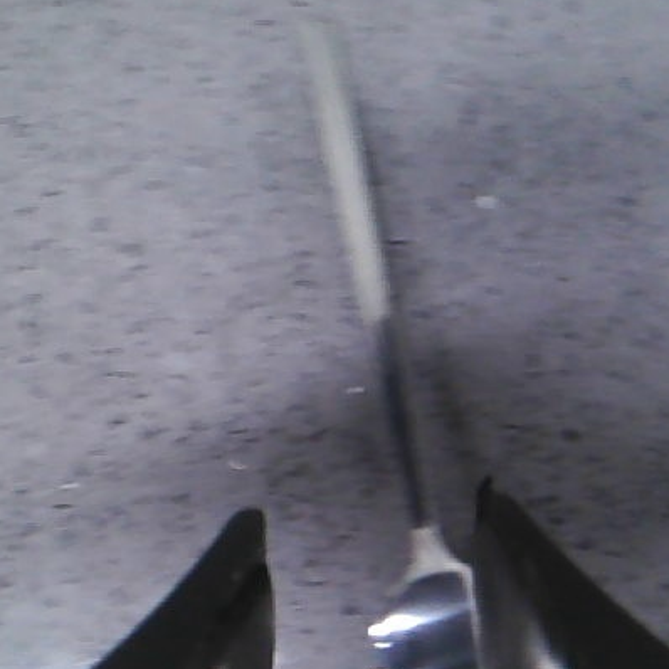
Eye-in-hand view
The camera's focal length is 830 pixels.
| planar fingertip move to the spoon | right 1.2 cm, down 6.6 cm |
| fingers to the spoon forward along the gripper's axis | 6.1 cm |
